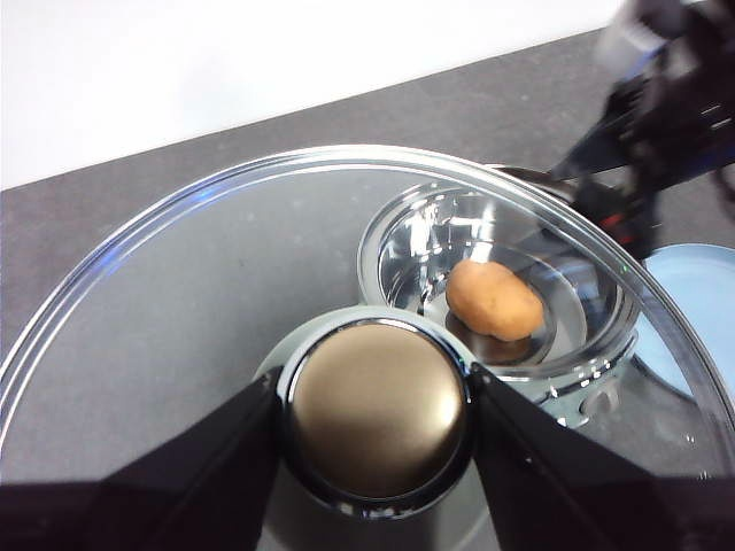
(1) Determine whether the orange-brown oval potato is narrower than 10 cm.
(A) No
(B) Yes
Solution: B
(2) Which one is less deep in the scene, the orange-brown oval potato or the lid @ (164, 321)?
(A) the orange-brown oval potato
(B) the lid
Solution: A
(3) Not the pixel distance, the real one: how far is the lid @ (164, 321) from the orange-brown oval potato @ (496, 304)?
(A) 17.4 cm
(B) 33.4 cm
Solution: B
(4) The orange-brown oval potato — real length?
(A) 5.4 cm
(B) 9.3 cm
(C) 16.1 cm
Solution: B
